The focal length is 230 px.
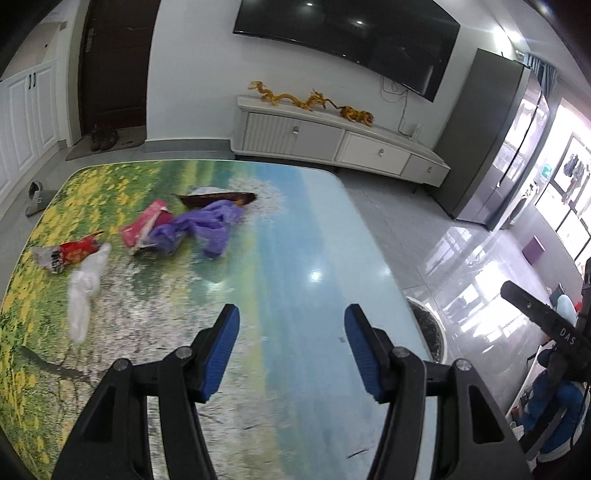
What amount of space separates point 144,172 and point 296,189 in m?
0.286

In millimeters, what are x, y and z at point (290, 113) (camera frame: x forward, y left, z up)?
(1062, 9, 728)

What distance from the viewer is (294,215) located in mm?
343

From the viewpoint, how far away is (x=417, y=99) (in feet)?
4.441

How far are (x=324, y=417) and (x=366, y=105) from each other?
1780 mm

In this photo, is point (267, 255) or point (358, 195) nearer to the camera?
point (267, 255)

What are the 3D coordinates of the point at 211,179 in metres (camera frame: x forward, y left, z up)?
(0.359, 0.139, 0.120)

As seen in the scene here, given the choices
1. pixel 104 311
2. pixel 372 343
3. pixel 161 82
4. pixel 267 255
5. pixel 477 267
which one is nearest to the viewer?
pixel 372 343

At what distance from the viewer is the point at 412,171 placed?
157.0 cm

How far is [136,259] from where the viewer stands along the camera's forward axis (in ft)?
0.729

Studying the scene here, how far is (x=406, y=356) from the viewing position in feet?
0.231

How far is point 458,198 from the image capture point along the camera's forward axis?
160.5 cm

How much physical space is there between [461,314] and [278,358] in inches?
48.46

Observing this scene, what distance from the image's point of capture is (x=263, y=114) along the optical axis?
1.029 meters

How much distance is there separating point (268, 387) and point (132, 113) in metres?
2.286

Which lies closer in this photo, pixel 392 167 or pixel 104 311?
pixel 104 311

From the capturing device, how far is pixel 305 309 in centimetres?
23.9

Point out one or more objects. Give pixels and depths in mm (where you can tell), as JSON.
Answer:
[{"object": "white bag", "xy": [85, 292]}, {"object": "table", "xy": [314, 229], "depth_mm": 333}]
